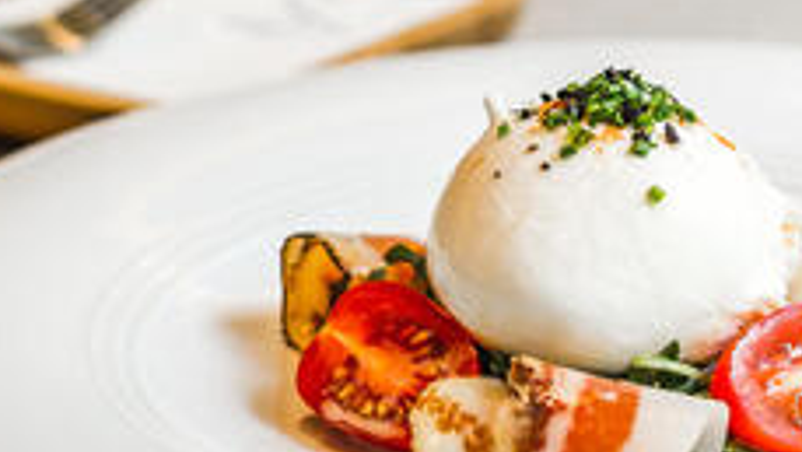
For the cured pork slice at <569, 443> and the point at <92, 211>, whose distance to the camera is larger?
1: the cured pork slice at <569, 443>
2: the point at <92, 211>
2
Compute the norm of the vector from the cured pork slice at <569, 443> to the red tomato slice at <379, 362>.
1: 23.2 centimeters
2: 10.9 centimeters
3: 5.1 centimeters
3
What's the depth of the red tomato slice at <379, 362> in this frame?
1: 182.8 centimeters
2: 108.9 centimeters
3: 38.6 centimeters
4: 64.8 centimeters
4
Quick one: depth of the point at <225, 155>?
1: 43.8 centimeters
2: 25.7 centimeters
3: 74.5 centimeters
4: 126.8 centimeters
3
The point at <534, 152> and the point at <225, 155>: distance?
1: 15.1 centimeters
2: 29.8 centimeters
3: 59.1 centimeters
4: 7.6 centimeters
4
